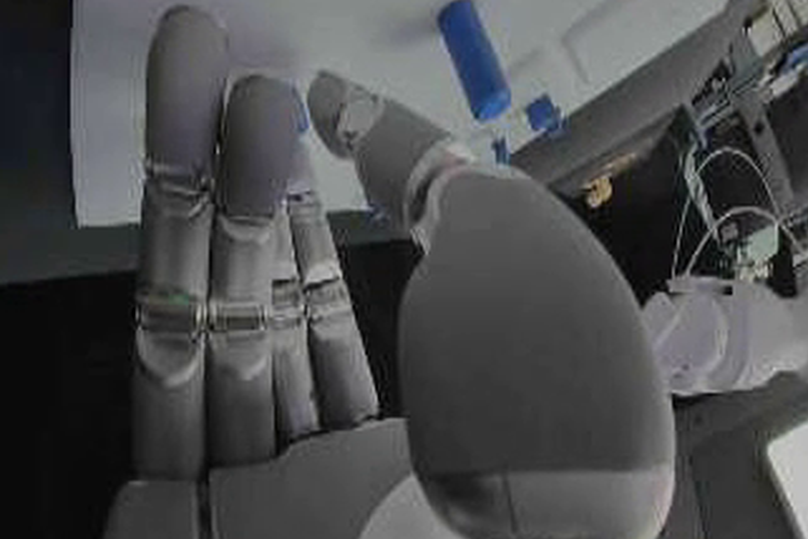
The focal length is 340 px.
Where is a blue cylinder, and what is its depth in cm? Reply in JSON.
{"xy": [484, 84], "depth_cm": 11.2}
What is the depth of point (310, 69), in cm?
13.1
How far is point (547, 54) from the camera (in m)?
0.19
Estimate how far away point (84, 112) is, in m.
0.10
